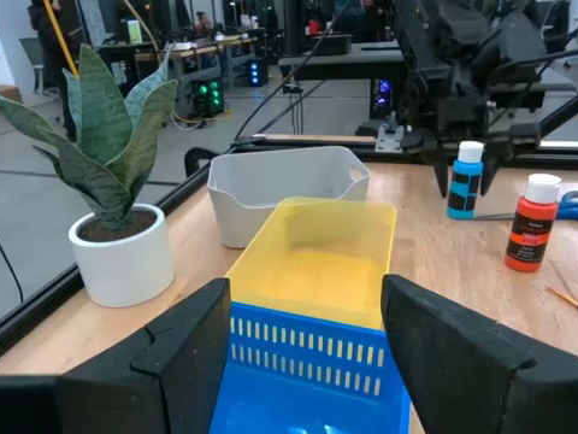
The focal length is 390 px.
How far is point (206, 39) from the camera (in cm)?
471.7
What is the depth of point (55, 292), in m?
0.396
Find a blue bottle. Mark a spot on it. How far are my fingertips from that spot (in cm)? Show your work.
Where the fingertips would meet: pixel (304, 290), depth ≈ 11.0 cm
Blue bottle: pixel (466, 169), depth ≈ 47.6 cm
Forward = object depth − fingertip depth = 47.6 − 11.0 = 36.6 cm
Right of the fingertips ≈ 23.3 cm
Down from the fingertips ≈ -8.3 cm
Total distance = √(forward² + right² + down²) = √(36.6² + 23.3² + (-8.3)²) = 44.2 cm
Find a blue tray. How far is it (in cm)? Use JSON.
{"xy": [311, 379], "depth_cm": 28.8}
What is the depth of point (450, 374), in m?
0.073
